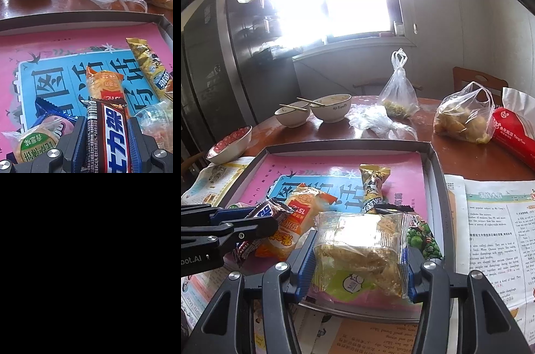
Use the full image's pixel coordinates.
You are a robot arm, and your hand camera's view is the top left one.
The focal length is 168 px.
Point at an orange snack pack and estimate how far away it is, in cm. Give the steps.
Pixel: (105, 84)
Opposite edges: (86, 82), (123, 90)
Apparent span = √((123 − 86)² + (90 − 82)²) = 38 px
True span ≈ 3.7 cm
Depth = focal length × true span / apparent span = 168 × 3.7 / 38 = 16.4 cm
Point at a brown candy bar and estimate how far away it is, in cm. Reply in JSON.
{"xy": [112, 145], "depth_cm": 10.4}
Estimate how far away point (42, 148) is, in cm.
9.7
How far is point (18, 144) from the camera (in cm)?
9.4
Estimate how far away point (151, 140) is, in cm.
9.4
